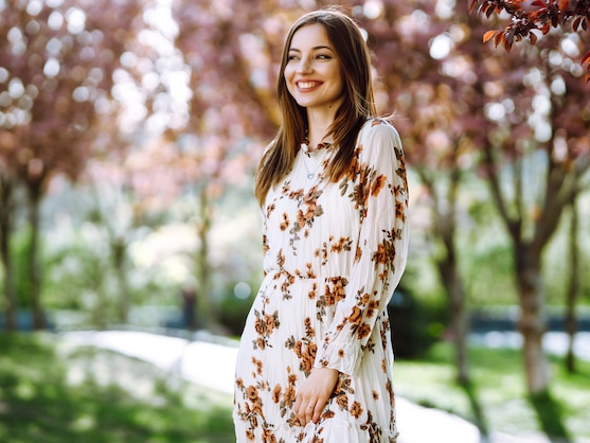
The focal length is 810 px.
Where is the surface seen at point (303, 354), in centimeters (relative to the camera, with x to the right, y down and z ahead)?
(2, 36, 220)

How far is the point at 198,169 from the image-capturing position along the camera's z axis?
14.4m

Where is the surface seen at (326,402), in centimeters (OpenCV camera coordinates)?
(8, 46, 209)

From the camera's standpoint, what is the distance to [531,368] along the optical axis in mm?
8493

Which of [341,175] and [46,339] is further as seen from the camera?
[46,339]

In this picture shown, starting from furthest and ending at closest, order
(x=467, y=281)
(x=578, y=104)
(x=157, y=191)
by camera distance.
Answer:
(x=467, y=281) → (x=157, y=191) → (x=578, y=104)

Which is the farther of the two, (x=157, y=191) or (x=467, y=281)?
(x=467, y=281)

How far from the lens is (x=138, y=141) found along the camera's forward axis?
53.6 ft

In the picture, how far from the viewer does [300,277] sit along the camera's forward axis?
225 centimetres

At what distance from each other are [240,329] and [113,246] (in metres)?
3.34

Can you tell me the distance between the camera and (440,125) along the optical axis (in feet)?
29.0

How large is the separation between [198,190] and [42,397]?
8.73 meters

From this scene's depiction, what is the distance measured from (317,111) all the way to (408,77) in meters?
5.59

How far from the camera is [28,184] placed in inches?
534

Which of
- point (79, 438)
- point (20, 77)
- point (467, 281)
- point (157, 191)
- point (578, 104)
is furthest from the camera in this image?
point (467, 281)

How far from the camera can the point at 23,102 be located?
1219cm

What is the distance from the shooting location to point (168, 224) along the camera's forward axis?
20.0 metres

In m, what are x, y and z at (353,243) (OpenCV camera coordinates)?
(0.15, 0.06, 2.14)

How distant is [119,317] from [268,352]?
18.3 m

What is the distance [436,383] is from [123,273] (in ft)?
28.1

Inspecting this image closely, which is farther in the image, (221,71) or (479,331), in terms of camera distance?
(479,331)

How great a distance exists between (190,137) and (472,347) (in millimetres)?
6757

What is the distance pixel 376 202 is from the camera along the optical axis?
2089 mm
